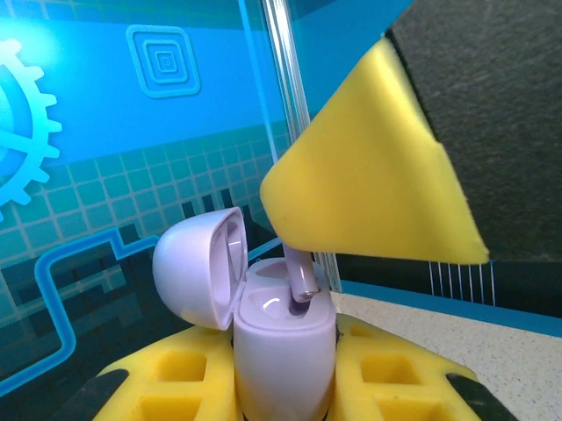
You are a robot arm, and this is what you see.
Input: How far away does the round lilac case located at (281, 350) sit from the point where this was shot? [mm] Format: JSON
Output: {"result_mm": 57}
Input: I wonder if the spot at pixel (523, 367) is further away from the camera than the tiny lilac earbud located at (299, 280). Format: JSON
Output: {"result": true}
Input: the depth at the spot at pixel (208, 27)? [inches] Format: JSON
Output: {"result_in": 25.0}
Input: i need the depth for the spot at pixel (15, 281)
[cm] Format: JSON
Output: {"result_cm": 43.3}
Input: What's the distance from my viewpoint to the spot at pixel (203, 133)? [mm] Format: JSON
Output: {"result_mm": 629}
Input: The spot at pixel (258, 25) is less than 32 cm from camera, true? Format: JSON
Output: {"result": false}
